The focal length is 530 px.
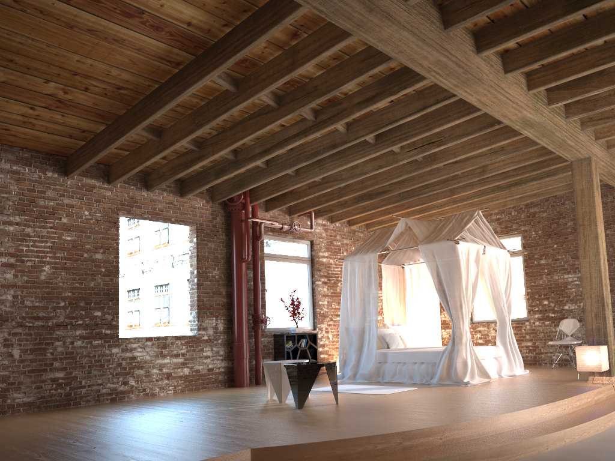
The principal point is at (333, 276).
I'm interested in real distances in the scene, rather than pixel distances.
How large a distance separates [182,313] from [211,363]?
2070 centimetres

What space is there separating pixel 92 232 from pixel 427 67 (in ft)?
16.9

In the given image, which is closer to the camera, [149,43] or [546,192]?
[149,43]

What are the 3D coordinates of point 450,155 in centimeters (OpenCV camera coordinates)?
(173, -179, 786)

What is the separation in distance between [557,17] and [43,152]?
20.7 feet

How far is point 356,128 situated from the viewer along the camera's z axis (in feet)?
22.3

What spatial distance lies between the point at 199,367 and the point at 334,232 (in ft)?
13.7

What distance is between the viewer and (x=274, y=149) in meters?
6.99

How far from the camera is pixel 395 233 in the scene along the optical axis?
29.0 feet

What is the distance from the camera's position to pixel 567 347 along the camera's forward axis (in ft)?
32.9

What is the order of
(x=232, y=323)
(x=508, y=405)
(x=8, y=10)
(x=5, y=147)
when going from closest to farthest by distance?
(x=8, y=10), (x=508, y=405), (x=5, y=147), (x=232, y=323)

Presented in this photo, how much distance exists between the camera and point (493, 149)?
8029mm

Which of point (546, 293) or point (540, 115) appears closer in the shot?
point (540, 115)

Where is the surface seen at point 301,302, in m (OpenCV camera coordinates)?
(-0.63, 0.52, 10.36)

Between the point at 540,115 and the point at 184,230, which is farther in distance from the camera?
the point at 184,230

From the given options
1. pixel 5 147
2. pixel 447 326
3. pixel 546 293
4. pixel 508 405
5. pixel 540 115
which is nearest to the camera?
pixel 508 405

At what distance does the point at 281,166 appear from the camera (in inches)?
306

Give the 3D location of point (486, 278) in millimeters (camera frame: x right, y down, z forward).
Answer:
(2688, 34, 9315)

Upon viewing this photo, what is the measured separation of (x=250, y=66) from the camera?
5370mm

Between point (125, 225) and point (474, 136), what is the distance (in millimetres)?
30402

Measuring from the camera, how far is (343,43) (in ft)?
15.3

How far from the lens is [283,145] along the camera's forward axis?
6.88 metres

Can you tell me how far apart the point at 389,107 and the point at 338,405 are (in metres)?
3.61
